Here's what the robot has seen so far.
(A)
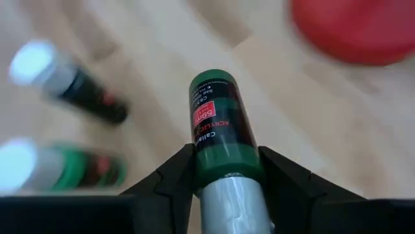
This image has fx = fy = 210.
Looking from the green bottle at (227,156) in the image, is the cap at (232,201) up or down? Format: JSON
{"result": "down"}
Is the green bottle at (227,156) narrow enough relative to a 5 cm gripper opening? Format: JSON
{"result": true}
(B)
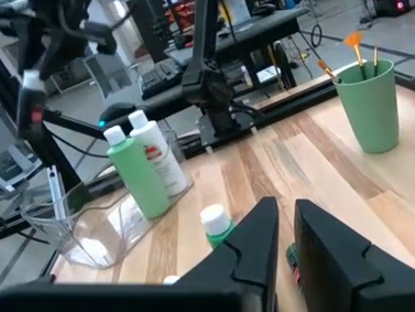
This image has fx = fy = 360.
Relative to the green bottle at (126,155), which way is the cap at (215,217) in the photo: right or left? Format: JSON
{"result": "right"}
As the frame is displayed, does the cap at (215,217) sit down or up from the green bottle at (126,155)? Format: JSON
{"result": "down"}
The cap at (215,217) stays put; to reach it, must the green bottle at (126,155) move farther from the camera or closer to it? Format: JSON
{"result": "closer"}
